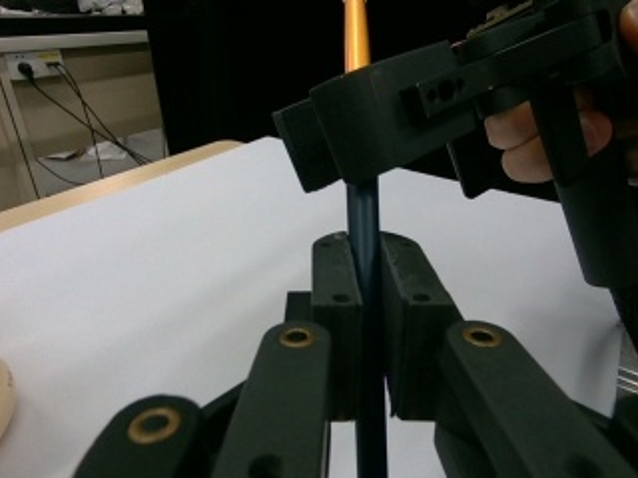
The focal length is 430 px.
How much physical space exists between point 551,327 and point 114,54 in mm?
1717

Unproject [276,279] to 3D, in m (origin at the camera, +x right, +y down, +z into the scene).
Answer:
(-0.035, 0.034, 0.357)

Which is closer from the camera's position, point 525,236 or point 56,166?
point 525,236

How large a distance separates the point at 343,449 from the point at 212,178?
0.396 m

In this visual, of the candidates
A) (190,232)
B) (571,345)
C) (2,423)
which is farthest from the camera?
(190,232)

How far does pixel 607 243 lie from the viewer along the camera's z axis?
0.191 m

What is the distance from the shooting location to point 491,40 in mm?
140

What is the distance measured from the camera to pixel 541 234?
42.8 centimetres

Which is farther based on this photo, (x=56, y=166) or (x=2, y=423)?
(x=56, y=166)

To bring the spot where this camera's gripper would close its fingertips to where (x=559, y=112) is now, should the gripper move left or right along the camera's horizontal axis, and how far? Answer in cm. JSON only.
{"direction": "right", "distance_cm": 7.0}

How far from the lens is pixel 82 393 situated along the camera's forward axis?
253mm

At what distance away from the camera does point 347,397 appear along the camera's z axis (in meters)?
0.077

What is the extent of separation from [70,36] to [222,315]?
4.878 ft

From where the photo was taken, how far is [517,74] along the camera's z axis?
0.121m

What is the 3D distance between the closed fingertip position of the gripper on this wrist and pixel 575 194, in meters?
0.130

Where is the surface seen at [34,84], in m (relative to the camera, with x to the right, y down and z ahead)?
(-0.923, -0.502, 1.414)

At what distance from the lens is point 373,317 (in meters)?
0.089

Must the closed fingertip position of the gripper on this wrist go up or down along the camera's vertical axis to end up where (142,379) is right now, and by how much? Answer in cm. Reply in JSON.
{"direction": "down", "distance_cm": 7.8}

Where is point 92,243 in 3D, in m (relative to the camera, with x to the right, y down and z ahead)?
(-0.208, 0.005, 0.401)

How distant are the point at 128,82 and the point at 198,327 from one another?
1624 millimetres

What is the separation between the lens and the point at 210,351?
286 mm

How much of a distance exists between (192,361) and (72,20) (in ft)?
4.575

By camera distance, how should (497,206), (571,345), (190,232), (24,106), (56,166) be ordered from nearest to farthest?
1. (571,345)
2. (190,232)
3. (497,206)
4. (24,106)
5. (56,166)

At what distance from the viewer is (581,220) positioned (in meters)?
0.192

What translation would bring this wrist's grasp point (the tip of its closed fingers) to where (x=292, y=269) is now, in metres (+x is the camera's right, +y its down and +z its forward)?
(-0.035, 0.019, 0.257)

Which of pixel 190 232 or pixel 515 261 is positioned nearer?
pixel 515 261

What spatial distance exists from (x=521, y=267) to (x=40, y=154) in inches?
65.00
